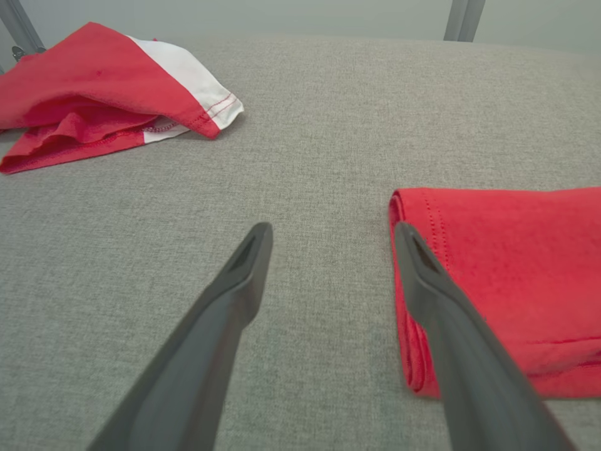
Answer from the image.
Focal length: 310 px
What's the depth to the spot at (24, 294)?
about 15.8 cm
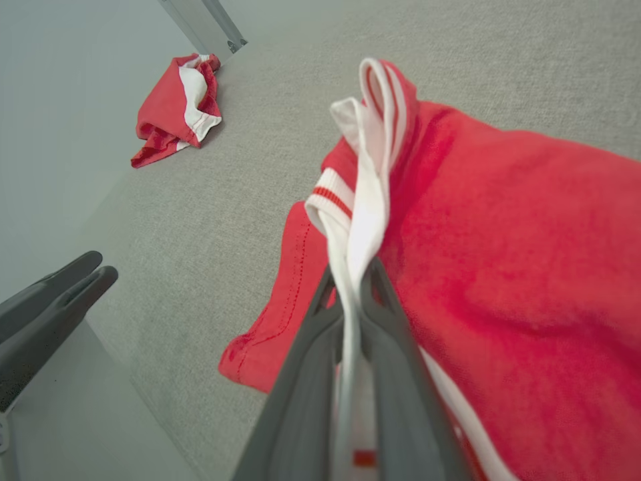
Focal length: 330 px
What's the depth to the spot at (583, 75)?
about 17.6 cm
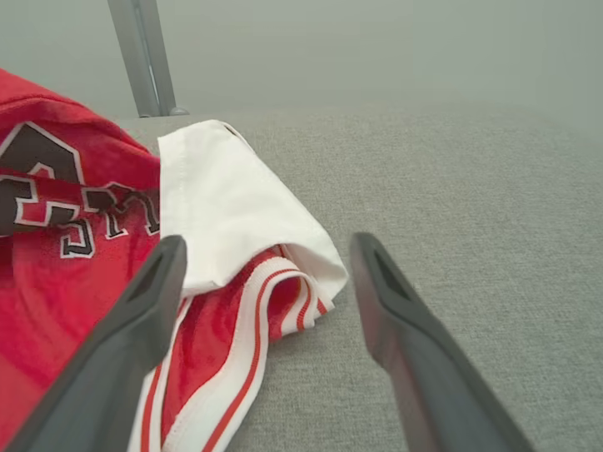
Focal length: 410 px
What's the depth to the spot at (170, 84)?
about 65.9 cm
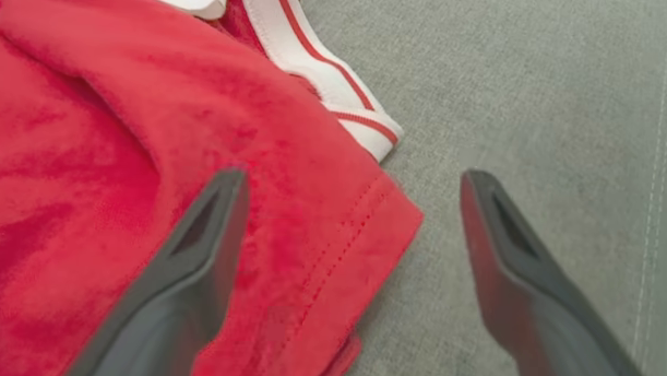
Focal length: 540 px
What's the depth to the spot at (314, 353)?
about 14.1 cm
